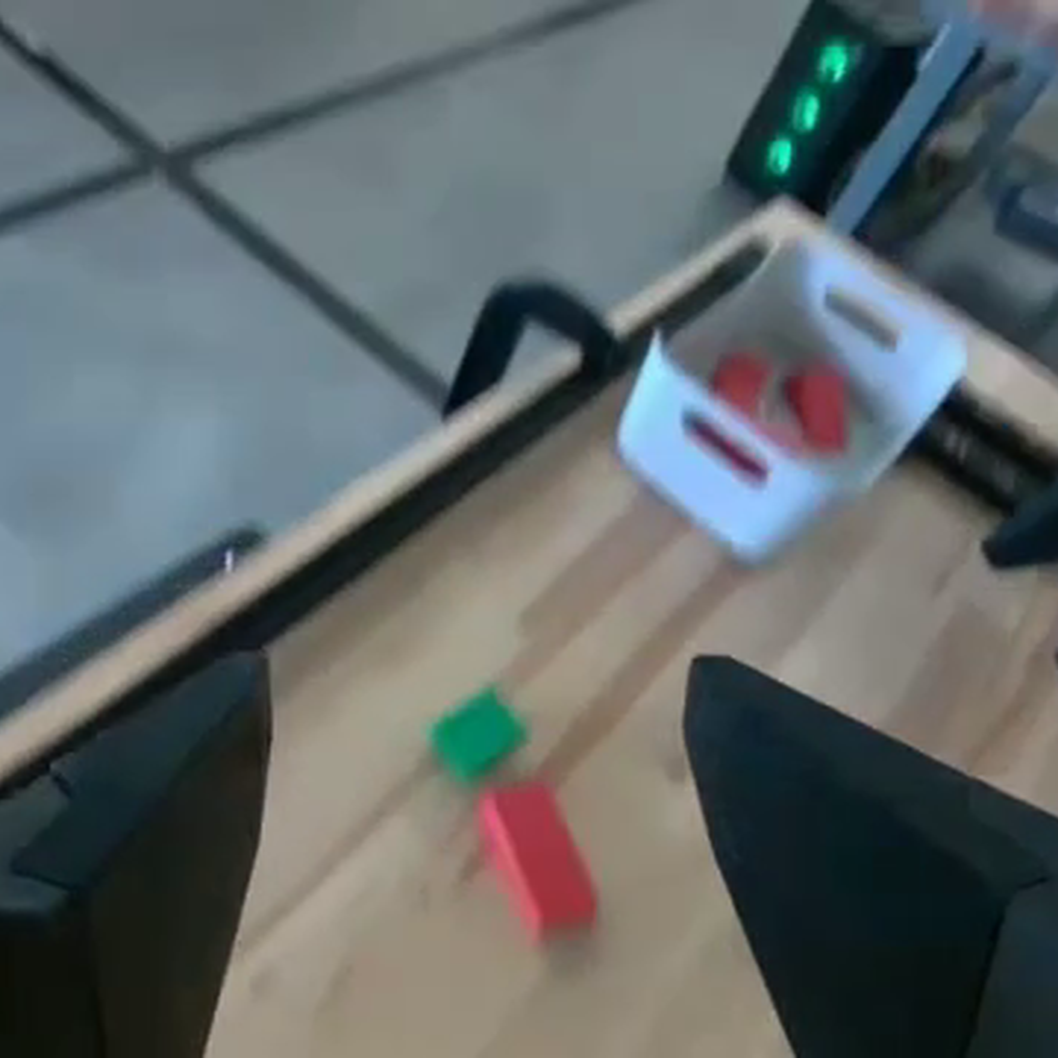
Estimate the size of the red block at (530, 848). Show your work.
Actual size ≈ 6.2 cm
Endpoints: (502, 787), (566, 926)
Size in pixels = √((566 - 502)² + (926 - 787)²) = 153 px
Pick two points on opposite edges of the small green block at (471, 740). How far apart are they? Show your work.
Actual size ≈ 3.9 cm
Endpoints: (442, 763), (510, 711)
Size in pixels = √((510 - 442)² + (763 - 711)²) = 86 px
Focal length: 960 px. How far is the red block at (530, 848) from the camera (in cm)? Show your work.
Depth = focal length · actual size / size in pixels = 960 · 6.2 / 153 = 38.9 cm
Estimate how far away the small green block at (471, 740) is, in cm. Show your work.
Depth = focal length · actual size / size in pixels = 960 · 3.9 / 86 = 43.5 cm
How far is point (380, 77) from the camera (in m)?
2.53
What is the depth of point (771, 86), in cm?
245.1
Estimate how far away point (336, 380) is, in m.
1.81
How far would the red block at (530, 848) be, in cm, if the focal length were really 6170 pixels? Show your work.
Depth = focal length · actual size / size in pixels = 6170 · 6.2 / 153 = 250.0 cm
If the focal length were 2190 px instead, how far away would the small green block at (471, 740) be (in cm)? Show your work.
Depth = focal length · actual size / size in pixels = 2190 · 3.9 / 86 = 99.3 cm
